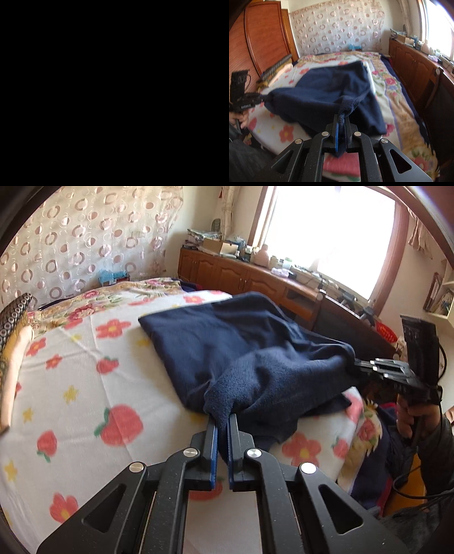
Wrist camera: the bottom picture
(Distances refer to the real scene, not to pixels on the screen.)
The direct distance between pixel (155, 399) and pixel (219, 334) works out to 6 in.
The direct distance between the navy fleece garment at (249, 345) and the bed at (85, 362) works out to 10 in.
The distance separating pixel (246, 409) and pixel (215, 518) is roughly 4 in.
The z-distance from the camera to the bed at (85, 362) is 8 in.
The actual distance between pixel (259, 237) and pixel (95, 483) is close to 84 in.
